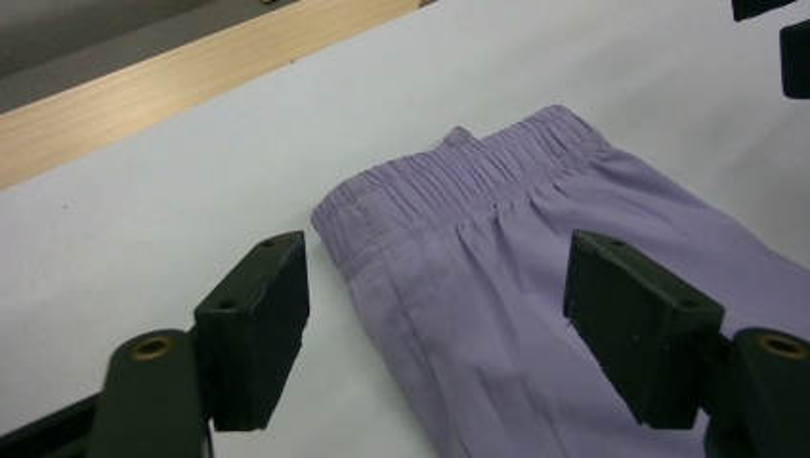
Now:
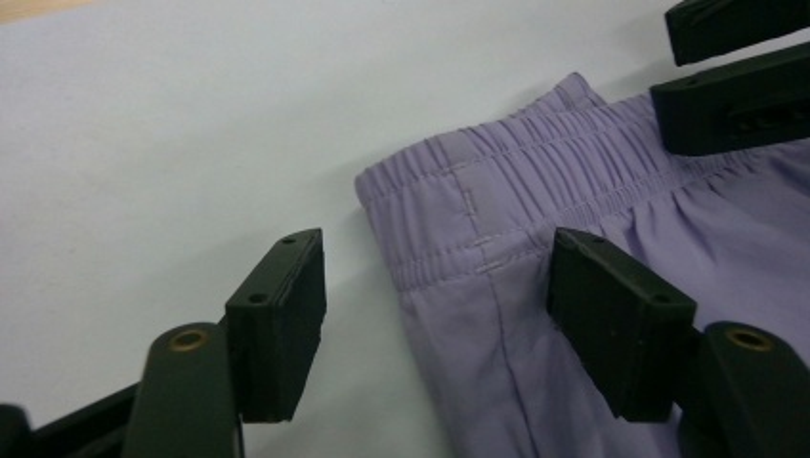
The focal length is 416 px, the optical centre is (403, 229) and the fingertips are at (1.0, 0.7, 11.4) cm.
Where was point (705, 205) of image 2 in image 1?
[551, 199]
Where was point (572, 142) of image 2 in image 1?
[445, 167]
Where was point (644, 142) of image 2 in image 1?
[504, 160]
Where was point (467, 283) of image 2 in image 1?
[373, 267]
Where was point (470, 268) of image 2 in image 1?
[374, 257]
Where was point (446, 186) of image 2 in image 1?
[353, 210]
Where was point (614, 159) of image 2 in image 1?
[480, 174]
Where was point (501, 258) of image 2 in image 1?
[390, 247]
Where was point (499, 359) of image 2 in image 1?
[400, 312]
